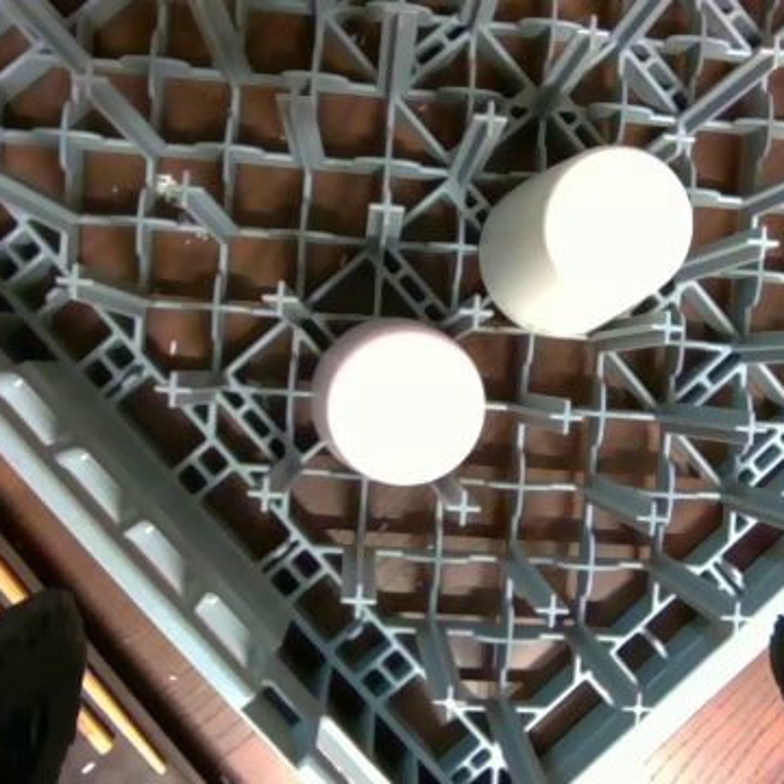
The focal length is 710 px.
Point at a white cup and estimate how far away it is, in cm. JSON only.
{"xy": [586, 231], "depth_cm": 25.8}
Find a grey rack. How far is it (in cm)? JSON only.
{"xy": [403, 682], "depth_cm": 35.1}
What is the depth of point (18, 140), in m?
0.331
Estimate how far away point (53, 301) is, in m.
0.332
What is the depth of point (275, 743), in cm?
26.0
